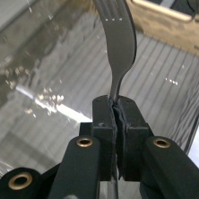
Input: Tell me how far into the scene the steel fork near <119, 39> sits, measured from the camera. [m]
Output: 0.083
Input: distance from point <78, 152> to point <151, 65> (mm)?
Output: 208
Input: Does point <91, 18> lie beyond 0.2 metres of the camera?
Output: Yes.
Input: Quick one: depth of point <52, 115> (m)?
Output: 0.216
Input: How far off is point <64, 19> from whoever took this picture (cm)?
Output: 20.8
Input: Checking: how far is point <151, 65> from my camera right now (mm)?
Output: 250
